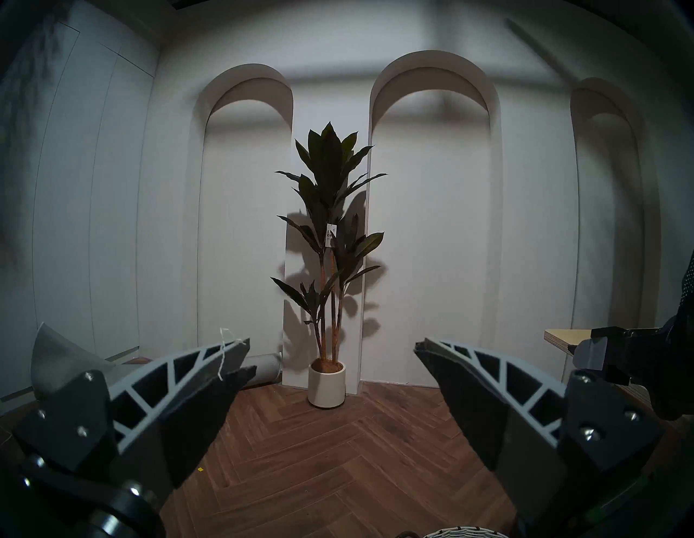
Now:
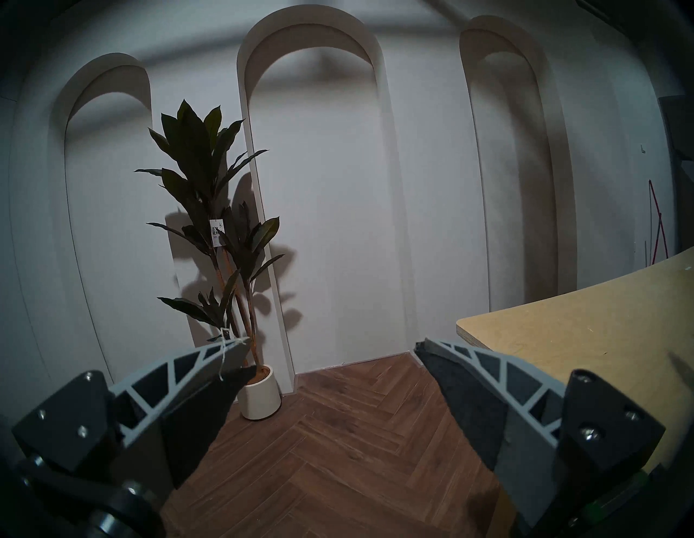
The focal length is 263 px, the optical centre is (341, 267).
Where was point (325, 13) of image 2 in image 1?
[452, 60]
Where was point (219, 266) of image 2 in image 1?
[324, 263]
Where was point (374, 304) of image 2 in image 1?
[451, 333]
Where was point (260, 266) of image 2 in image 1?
[357, 273]
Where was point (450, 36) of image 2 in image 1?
[562, 93]
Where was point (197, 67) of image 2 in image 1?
[336, 94]
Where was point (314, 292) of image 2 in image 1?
[396, 308]
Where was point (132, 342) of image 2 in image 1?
[228, 313]
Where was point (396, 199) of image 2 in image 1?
[493, 237]
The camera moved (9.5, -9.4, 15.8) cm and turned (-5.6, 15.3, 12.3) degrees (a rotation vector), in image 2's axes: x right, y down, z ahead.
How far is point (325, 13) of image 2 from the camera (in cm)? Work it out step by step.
In image 1: (452, 60)
Lens distortion: too large to triangulate
Estimated depth ≈ 129.5 cm
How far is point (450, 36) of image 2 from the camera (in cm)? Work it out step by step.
In image 1: (562, 93)
Lens distortion: too large to triangulate
Estimated depth ≈ 134.3 cm
